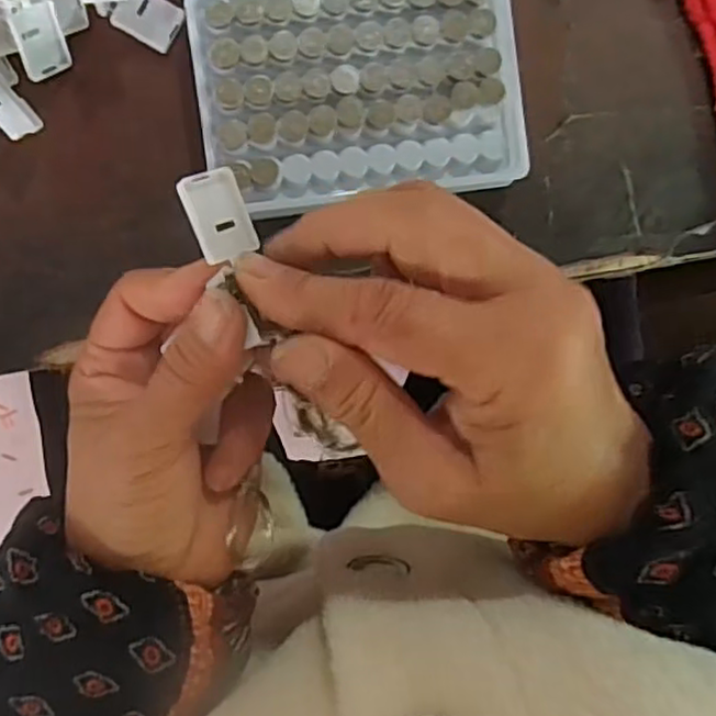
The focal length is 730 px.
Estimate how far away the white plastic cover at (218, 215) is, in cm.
22.5
